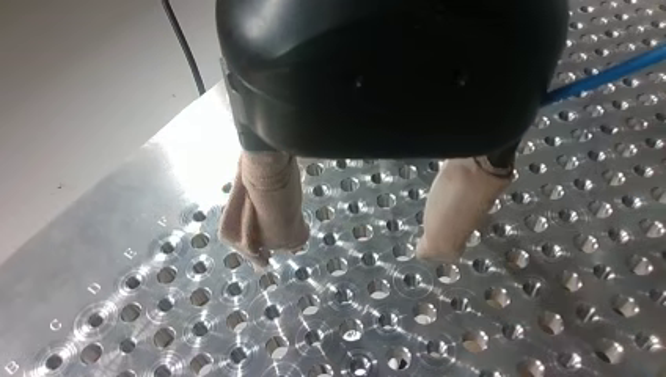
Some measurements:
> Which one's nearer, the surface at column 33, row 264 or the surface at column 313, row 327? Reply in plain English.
In the comparison between the surface at column 33, row 264 and the surface at column 313, row 327, the closer to the camera is the surface at column 313, row 327.
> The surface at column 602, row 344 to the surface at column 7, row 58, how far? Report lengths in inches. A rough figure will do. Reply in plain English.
The segment joining the surface at column 602, row 344 and the surface at column 7, row 58 has a length of 78 inches.
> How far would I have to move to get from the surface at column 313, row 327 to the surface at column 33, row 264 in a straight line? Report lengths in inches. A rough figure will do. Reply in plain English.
Straight-line distance, the surface at column 313, row 327 to the surface at column 33, row 264: 5 inches.
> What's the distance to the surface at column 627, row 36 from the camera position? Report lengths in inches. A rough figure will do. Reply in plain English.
In this image, the depth of the surface at column 627, row 36 is roughly 11 inches.
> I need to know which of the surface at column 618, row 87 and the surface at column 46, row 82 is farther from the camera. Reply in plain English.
Looking at the surface at column 618, row 87 and the surface at column 46, row 82, the one further back is the surface at column 46, row 82.
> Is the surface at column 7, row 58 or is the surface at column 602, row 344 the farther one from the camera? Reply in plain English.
Ranking the surface at column 7, row 58 and the surface at column 602, row 344 by depth, the farther comes out as the surface at column 7, row 58.
